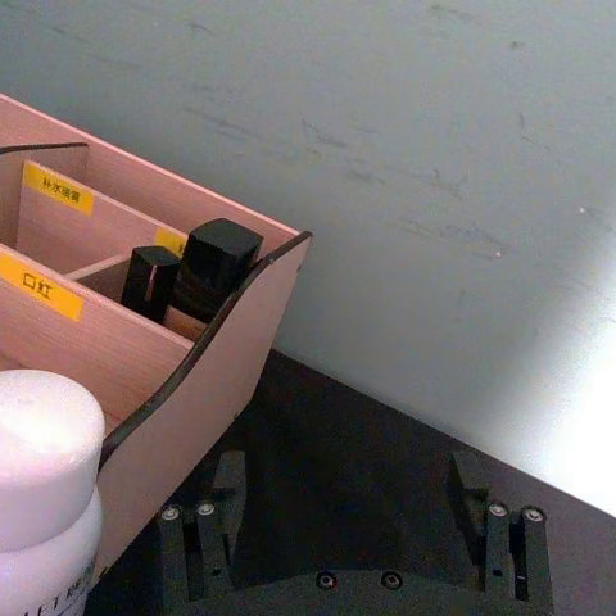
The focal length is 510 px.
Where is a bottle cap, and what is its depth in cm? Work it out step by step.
Pixel: (14, 436)
Opposite edges: (6, 550), (20, 370)
Size in pixels = √((20 − 6)² + (550 − 370)²) = 181 px
Real size ≈ 4.0 cm
Depth = focal length × real size ÷ size in pixels = 510 × 4.0 ÷ 181 = 11.3 cm
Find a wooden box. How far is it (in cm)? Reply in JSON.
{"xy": [35, 211], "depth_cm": 30.3}
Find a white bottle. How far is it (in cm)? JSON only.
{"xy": [9, 510], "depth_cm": 10.6}
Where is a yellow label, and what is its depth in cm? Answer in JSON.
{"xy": [12, 270], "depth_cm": 24.2}
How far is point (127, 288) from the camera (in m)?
0.26
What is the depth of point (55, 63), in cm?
42.6
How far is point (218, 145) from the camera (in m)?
0.41
